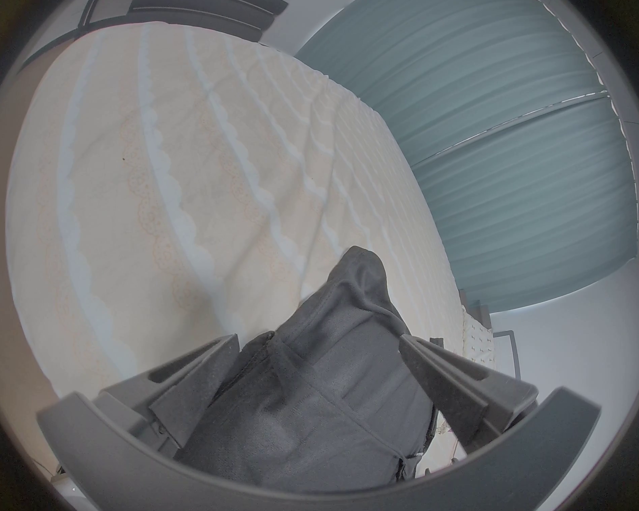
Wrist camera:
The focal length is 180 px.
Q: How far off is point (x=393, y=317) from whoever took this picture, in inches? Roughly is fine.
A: About 9 in from the camera.
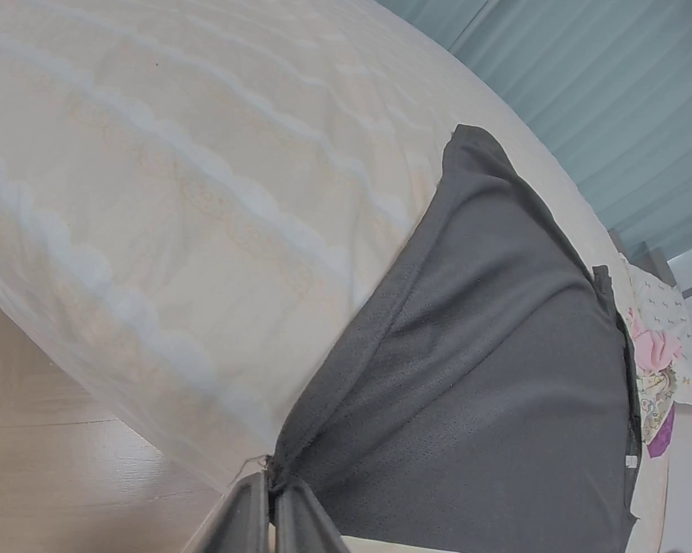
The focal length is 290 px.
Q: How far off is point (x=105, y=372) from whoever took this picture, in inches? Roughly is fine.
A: About 4 in from the camera.
